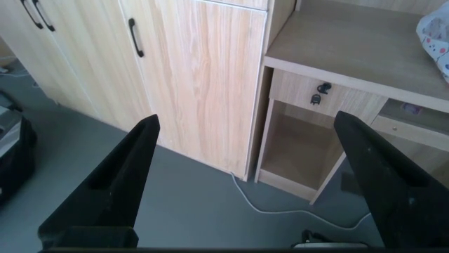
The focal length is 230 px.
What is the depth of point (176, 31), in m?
0.681
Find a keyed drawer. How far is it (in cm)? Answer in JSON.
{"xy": [295, 88], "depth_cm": 65.5}
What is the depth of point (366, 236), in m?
1.002
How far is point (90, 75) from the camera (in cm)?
109.0
